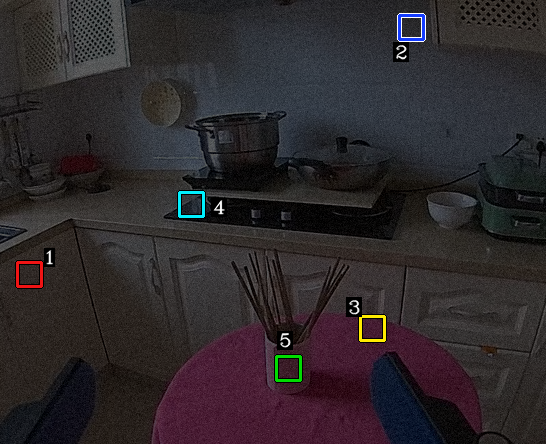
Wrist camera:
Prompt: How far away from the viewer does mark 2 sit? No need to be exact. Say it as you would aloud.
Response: One hundred thirty-four centimetres

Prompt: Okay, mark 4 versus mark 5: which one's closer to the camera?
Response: Mark 5

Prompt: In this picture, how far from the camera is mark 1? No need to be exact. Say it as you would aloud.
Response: One hundred thirty-two centimetres

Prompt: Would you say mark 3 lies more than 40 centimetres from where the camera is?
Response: Yes

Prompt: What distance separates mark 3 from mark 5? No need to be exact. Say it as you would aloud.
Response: Twenty-seven centimetres

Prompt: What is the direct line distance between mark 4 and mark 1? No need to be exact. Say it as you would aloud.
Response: Sixty-five centimetres

